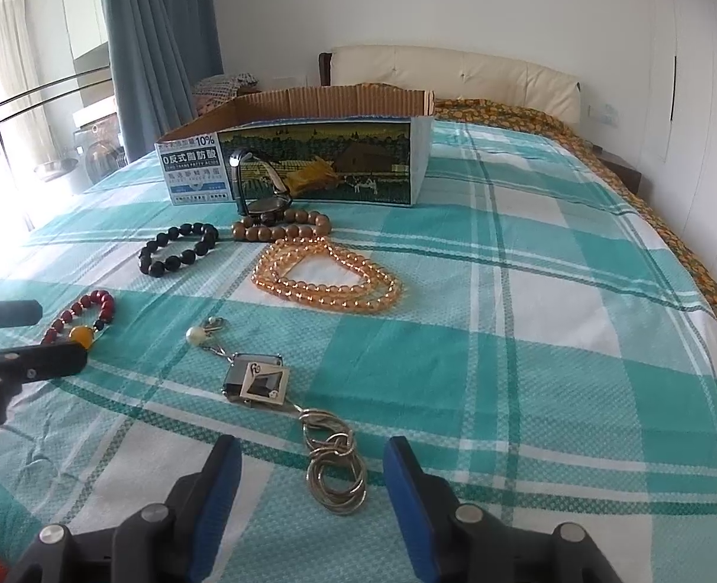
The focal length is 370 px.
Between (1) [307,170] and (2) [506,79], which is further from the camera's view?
(2) [506,79]

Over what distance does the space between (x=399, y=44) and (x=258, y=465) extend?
104.05 inches

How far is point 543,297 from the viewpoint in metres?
0.23

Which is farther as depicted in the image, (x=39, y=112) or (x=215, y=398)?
(x=39, y=112)

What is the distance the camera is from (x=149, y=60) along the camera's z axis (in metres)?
1.42

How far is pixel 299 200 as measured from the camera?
35.6 cm

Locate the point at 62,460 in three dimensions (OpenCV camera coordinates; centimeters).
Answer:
(-14.9, 8.1, 12.3)

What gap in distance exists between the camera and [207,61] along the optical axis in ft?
7.29

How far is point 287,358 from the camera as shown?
0.604 feet

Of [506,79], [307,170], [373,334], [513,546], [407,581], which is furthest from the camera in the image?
[506,79]

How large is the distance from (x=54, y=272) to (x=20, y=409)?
0.20m

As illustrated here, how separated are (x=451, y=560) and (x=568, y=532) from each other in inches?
1.22

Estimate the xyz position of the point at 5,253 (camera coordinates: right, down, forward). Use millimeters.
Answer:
(-533, -89, 359)

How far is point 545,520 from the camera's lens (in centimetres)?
11.0

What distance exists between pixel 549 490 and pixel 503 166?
44.3 cm

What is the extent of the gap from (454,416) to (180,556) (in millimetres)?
128

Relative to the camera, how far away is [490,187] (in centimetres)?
38.7

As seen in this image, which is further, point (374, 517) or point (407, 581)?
point (374, 517)

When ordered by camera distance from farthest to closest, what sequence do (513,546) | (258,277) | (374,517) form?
1. (258,277)
2. (374,517)
3. (513,546)

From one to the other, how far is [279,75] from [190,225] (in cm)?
260.6

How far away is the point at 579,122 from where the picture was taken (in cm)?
196.0

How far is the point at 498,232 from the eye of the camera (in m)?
0.30

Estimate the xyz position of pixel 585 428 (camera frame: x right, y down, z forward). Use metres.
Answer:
(0.114, 0.060, 0.143)
